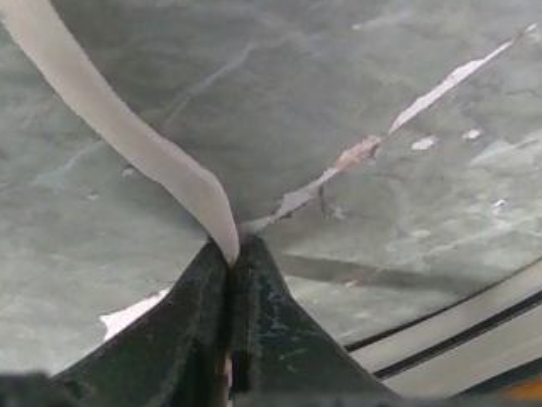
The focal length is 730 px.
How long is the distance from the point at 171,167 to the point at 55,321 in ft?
0.198

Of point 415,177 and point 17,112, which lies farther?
point 415,177

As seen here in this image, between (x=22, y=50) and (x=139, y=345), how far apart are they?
43 millimetres

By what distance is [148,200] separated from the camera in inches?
5.22

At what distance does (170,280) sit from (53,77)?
6.6 cm

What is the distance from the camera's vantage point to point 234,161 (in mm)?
127

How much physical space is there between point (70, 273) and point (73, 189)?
0.029 meters

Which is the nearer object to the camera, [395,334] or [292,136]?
[292,136]

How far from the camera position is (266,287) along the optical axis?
0.112 meters

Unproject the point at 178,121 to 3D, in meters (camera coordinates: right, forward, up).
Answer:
(-0.015, 0.116, 0.013)

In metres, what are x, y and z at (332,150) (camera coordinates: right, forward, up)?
(0.011, 0.128, 0.009)

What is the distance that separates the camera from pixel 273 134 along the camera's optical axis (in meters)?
0.123

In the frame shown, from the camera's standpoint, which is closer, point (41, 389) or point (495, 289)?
point (41, 389)

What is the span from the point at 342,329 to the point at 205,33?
0.111m

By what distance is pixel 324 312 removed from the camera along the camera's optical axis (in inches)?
7.18

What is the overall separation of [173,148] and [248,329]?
3.8 centimetres

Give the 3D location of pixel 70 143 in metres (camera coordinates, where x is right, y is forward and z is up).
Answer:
(-0.032, 0.116, 0.010)

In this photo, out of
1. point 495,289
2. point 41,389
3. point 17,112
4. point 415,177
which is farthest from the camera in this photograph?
point 495,289

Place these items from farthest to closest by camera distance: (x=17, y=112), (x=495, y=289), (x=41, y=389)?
(x=495, y=289)
(x=17, y=112)
(x=41, y=389)

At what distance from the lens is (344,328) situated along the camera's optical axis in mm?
192

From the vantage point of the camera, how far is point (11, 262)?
143 millimetres

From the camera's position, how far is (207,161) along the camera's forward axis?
126 millimetres

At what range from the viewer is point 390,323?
19.4 centimetres
